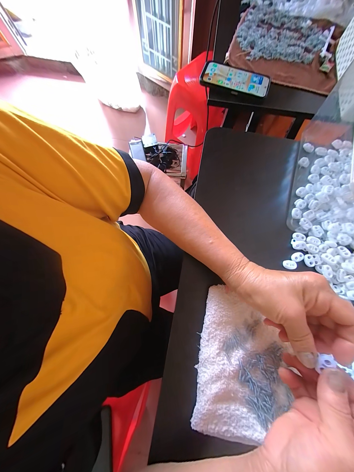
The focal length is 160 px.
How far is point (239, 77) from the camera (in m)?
0.38
